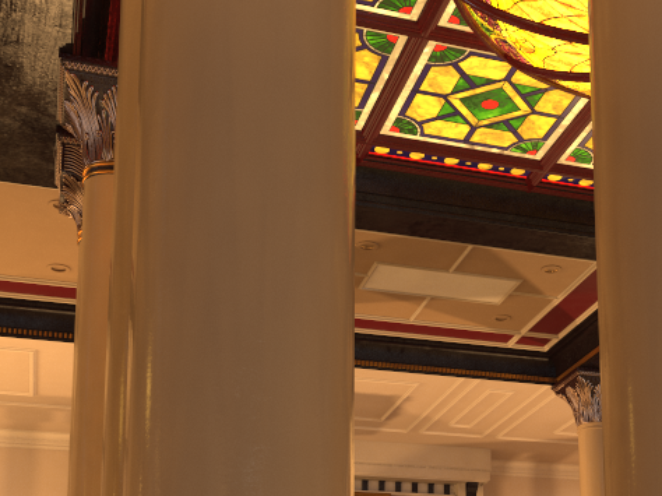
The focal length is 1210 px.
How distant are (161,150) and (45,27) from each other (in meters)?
5.21

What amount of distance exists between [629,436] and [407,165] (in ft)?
22.1

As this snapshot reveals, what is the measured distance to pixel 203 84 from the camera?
203cm

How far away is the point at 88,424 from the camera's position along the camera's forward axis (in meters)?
6.62

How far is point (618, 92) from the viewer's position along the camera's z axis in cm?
233

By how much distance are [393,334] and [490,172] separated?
334 centimetres

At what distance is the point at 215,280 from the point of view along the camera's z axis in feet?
6.21

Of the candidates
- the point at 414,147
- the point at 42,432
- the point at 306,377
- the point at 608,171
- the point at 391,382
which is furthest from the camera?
the point at 42,432

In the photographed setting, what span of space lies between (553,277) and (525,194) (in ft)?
5.74

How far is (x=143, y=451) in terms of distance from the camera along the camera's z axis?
1849 mm

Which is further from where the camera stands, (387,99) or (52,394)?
(52,394)

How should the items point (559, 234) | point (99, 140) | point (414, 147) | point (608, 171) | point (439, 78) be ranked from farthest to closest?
1. point (559, 234)
2. point (414, 147)
3. point (439, 78)
4. point (99, 140)
5. point (608, 171)

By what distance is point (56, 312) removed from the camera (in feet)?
37.3

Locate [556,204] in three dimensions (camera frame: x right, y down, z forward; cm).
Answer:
(161, -33, 902)

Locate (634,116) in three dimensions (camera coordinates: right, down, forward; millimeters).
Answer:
(548, -243, 2282)

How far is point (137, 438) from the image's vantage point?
1.87m

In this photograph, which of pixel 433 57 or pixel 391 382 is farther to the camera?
pixel 391 382

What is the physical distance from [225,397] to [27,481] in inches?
563

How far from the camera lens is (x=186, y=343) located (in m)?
1.86

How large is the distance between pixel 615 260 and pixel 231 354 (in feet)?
2.53

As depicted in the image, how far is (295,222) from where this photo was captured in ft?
6.40

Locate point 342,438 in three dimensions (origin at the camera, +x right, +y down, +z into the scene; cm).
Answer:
(2, 29, 189)

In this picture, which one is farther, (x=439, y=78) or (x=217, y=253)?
(x=439, y=78)
